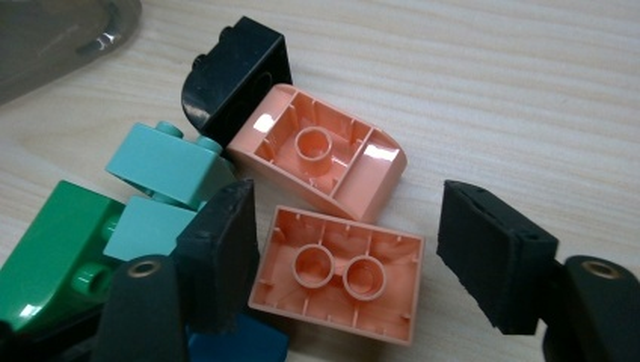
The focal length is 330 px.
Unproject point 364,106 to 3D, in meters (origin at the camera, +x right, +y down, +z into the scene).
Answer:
(0.020, -0.033, 0.146)

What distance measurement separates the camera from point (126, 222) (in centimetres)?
9.7

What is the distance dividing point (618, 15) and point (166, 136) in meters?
0.213

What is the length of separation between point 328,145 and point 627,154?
0.124m

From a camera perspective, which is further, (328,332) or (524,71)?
(524,71)

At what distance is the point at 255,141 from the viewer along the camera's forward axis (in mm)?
116

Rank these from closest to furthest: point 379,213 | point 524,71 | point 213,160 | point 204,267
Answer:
point 204,267 < point 213,160 < point 379,213 < point 524,71

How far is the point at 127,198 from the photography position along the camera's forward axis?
0.440ft

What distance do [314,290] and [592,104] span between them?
0.483 ft

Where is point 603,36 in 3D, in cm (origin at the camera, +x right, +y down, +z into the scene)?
(13.5, -6.8, 15.5)

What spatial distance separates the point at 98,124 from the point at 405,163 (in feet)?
0.444

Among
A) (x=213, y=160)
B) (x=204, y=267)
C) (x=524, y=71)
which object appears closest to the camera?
(x=204, y=267)

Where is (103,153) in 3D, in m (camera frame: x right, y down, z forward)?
(-0.094, -0.012, 0.142)

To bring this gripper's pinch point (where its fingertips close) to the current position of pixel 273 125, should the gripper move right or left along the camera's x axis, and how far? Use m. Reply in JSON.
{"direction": "left", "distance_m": 0.025}

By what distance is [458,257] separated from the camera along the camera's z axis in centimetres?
8.4

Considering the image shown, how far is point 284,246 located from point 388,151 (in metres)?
0.051

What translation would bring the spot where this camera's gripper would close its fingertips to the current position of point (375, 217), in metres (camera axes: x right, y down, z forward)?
(0.011, 0.007, 0.006)

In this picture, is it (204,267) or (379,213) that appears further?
(379,213)

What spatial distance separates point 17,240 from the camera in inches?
5.10

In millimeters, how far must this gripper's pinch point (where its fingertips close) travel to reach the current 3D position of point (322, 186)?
10

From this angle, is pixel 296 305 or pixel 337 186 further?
pixel 337 186

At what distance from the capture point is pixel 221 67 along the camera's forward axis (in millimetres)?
116

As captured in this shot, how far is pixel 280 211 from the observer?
0.295 ft

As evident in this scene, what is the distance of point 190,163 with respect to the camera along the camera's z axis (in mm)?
103

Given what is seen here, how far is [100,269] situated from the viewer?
0.324 feet

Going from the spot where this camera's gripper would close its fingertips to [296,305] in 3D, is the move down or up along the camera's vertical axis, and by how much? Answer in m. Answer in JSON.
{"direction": "down", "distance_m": 0.026}

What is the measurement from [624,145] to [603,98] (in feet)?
0.075
